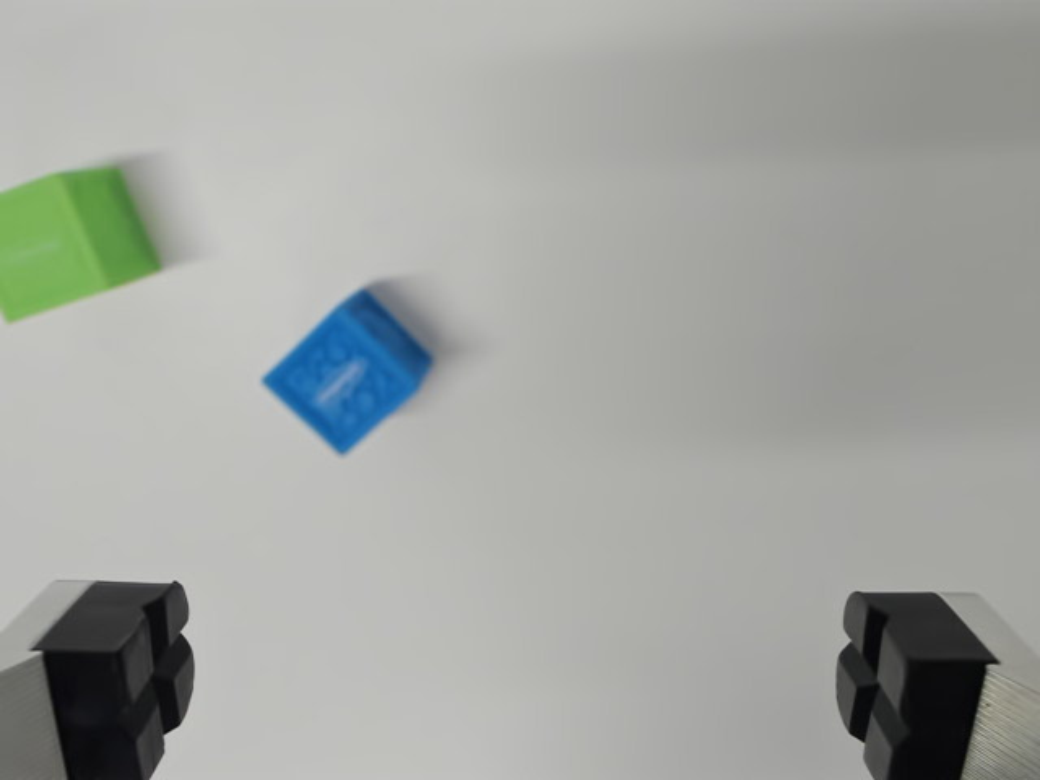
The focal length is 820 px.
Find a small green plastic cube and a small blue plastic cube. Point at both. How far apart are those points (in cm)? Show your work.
Small green plastic cube: at (70, 241), depth ≈ 36.9 cm
Small blue plastic cube: at (348, 371), depth ≈ 38.6 cm
Offset in the image plane ≈ 13.2 cm
Depth offset = 38.6 − 36.9 = 1.7 cm
Total distance = √(offset in the image plane² + depth offset²) = √(13.2² + 1.7²) = 13.3 cm
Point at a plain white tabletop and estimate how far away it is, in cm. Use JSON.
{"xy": [699, 325], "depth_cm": 42.3}
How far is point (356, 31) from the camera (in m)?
0.387
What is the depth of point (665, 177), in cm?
40.3
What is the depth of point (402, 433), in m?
0.445
